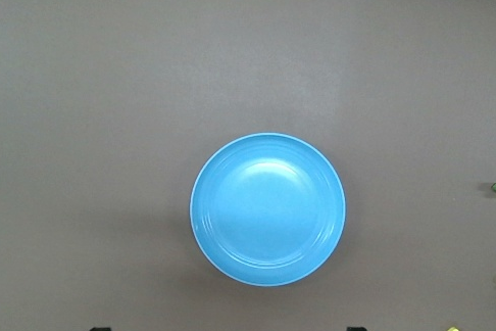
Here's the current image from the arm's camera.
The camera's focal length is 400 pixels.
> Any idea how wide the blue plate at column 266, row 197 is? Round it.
8 inches wide.
